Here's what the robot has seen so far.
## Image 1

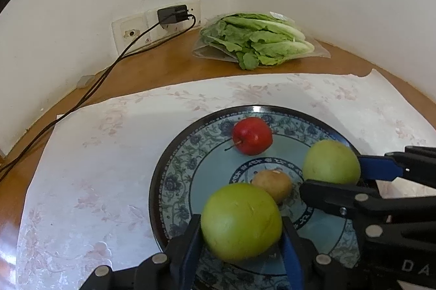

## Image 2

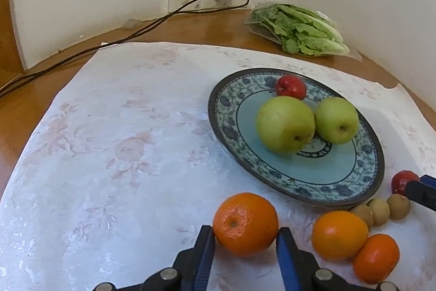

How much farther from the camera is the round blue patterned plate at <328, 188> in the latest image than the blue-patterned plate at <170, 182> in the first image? 2.3 cm
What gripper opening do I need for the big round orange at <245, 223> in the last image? 3.4 cm
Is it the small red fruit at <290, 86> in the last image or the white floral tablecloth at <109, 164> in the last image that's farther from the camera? The small red fruit
